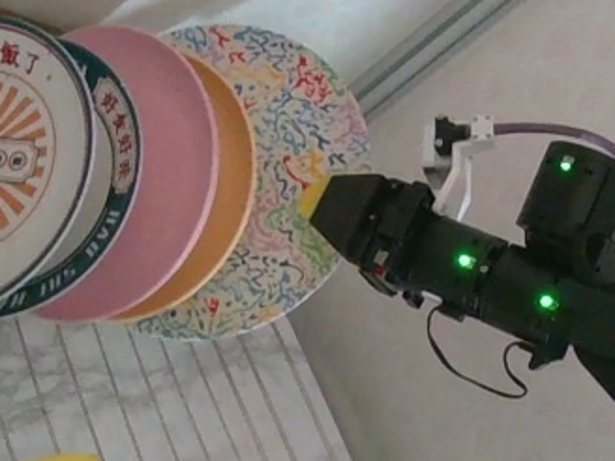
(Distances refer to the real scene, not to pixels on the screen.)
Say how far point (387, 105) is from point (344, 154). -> My estimate is 266 millimetres.
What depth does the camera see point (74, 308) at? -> Somewhere near 462 millimetres.
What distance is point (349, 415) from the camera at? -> Close to 790 millimetres.
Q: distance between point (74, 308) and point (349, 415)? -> It's about 408 millimetres.
